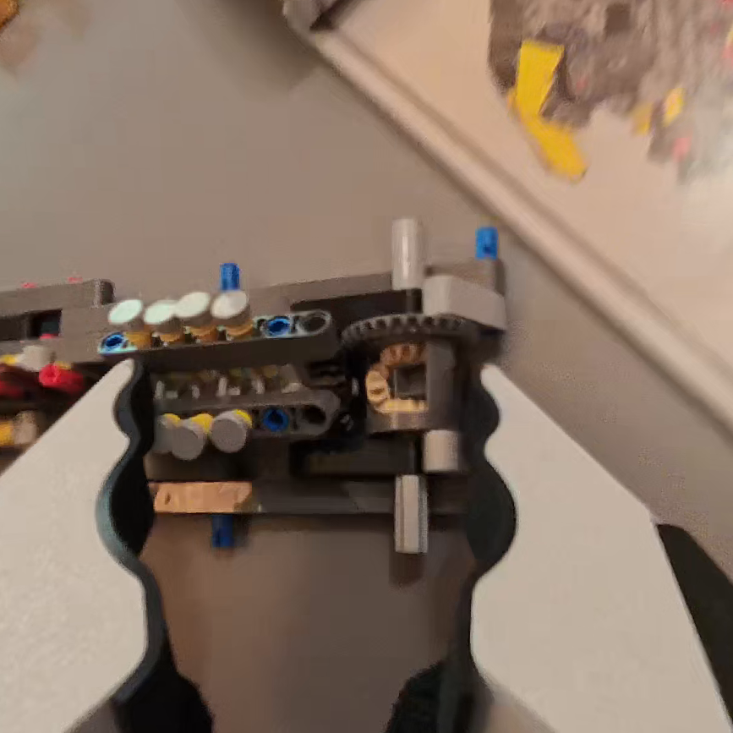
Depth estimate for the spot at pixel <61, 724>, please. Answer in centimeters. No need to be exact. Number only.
6

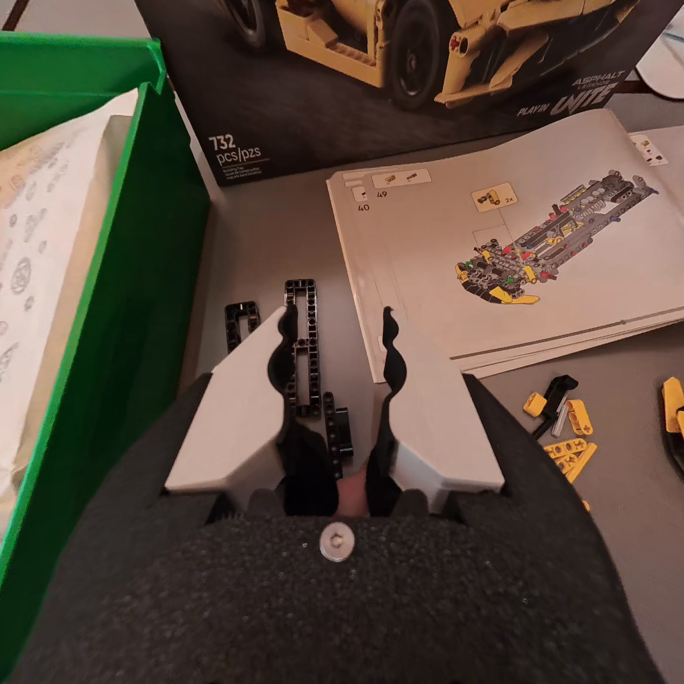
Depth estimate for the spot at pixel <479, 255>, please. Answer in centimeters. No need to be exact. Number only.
24

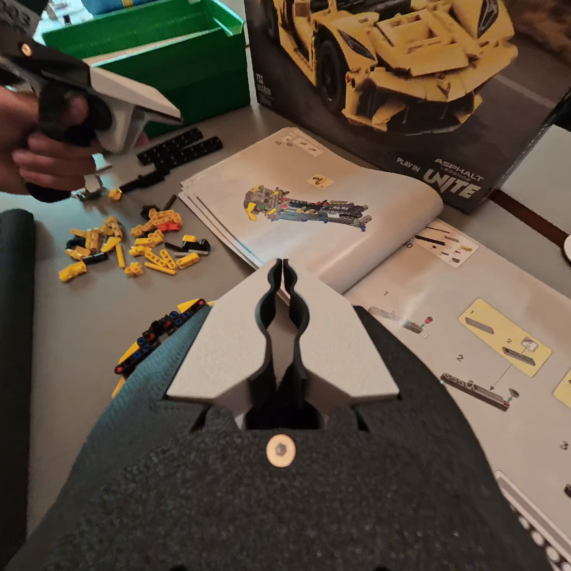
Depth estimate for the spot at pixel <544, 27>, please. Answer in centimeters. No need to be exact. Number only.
16

